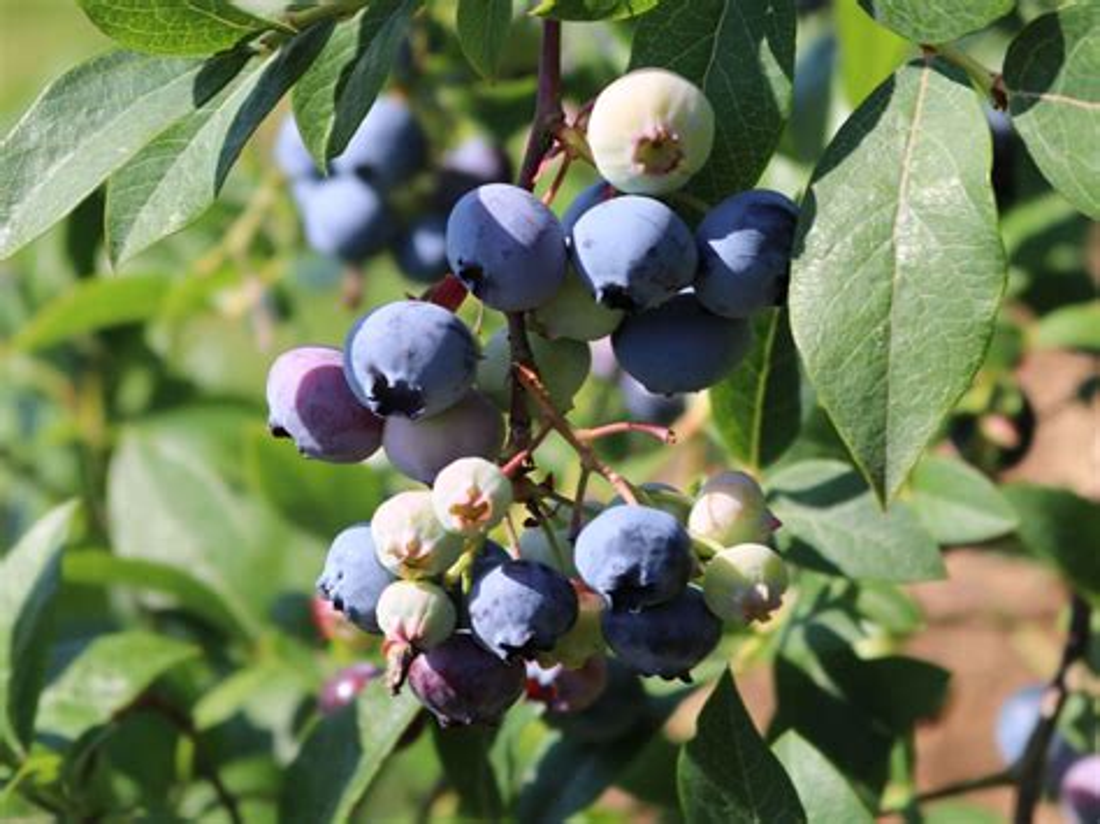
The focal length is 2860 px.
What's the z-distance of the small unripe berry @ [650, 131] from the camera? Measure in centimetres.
The camera depth at the small unripe berry @ [650, 131] is 31.0 cm.

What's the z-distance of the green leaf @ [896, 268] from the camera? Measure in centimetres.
The camera depth at the green leaf @ [896, 268] is 31.2 cm.

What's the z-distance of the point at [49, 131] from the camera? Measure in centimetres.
The camera depth at the point at [49, 131] is 33.8 cm.

